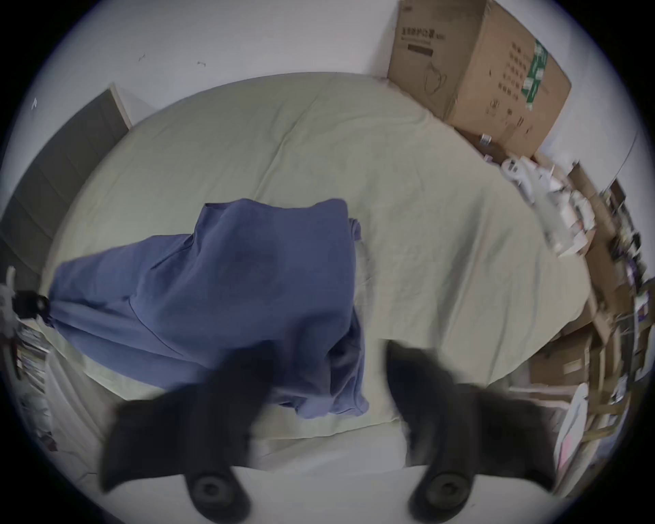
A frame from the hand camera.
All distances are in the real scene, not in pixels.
distance between pixel (185,215) and pixel (251,222): 10 cm
distance between pixel (471,260) and pixel (486,186): 22 cm
distance between pixel (452,361) and pixel (301,108): 55 cm
depth to pixel (420,186): 26 cm
lens-to-pixel (185,215) distance: 22 cm
measured depth of pixel (301,108): 36 cm
